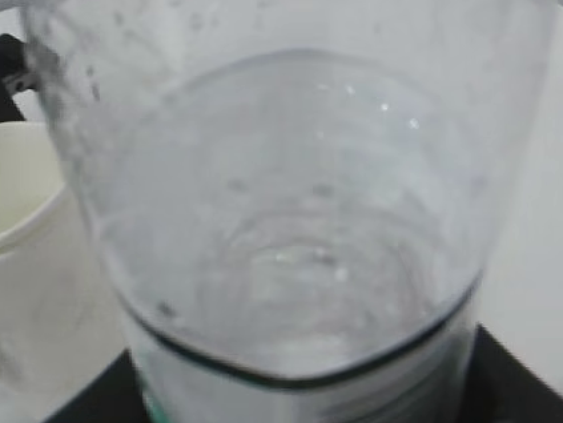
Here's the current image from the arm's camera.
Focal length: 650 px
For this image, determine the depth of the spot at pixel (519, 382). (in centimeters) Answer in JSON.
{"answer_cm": 8.6}
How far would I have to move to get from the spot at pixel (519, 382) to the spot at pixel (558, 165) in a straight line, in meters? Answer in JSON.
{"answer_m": 0.302}
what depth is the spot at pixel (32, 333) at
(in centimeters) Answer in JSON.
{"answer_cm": 23.2}
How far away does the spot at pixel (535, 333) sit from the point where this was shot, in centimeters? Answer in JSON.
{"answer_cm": 28.2}
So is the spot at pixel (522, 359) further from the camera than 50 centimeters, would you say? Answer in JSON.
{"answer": false}
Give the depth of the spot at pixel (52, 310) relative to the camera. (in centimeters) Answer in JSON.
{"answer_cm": 23.1}
